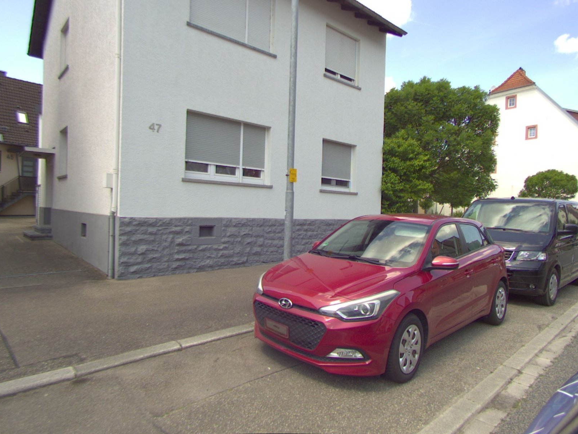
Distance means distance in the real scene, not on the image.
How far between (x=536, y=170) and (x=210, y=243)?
1398 inches

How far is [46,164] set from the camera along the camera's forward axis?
1213 centimetres

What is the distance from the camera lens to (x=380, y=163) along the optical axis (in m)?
11.5

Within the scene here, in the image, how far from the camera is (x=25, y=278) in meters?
6.25

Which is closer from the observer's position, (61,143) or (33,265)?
(33,265)

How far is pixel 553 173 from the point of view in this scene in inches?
1038

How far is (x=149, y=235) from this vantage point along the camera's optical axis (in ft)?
22.1

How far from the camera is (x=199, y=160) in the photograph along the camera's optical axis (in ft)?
24.9

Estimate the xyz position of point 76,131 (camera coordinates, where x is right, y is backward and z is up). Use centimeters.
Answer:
(-539, -893, 208)

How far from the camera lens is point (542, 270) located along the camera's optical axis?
6.01 m

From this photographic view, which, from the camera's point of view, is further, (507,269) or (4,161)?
(4,161)

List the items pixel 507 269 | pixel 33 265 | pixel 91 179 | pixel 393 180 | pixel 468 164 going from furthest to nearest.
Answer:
1. pixel 468 164
2. pixel 393 180
3. pixel 91 179
4. pixel 33 265
5. pixel 507 269

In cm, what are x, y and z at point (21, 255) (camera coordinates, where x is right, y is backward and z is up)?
(-630, -831, -87)

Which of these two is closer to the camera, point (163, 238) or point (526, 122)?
point (163, 238)

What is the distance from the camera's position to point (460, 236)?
4420 mm

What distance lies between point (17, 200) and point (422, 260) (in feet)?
88.4

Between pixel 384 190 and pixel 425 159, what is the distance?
181 cm

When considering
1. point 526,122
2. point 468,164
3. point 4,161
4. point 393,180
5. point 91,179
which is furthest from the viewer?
point 526,122

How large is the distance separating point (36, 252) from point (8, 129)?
1911 centimetres

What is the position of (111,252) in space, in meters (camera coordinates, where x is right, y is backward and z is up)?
(-3.22, -6.44, -0.62)

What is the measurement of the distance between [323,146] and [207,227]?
398cm

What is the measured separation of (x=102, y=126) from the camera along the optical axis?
23.9ft

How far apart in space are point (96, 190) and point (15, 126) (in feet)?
70.2
